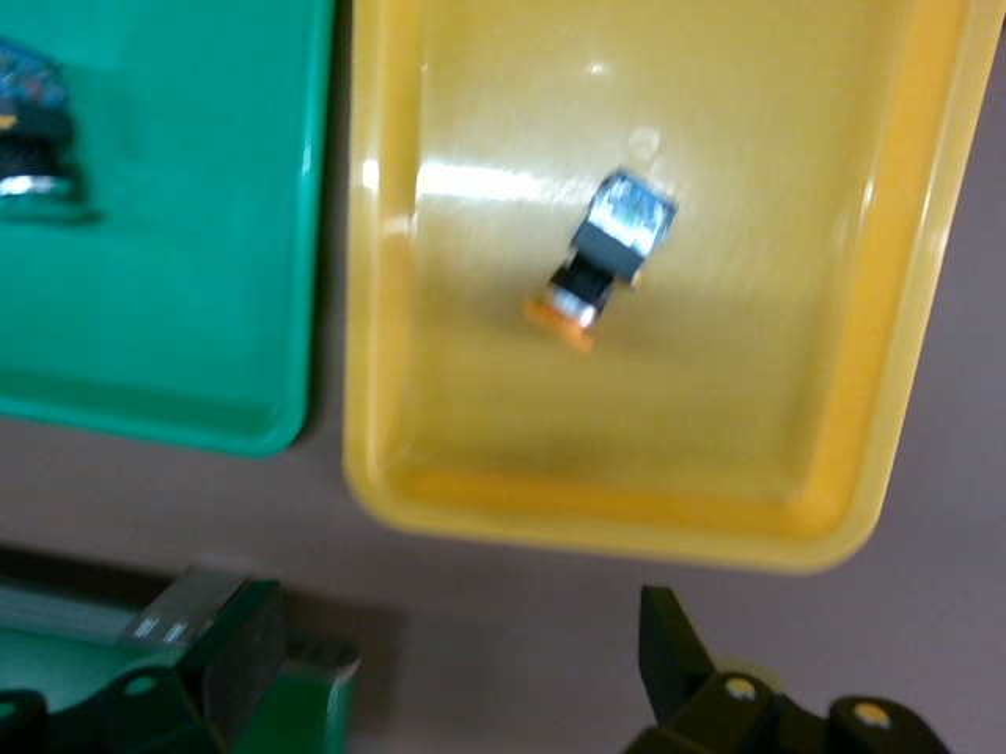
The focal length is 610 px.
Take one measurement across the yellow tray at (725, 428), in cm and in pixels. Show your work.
Physical size ≈ 26.4 cm
Edge pixels: (350, 274), (935, 286)
Apparent size = √((935 − 350)² + (286 − 274)²) = 585 px
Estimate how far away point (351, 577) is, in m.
0.352
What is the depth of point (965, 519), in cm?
31.7
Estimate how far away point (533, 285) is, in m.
0.308
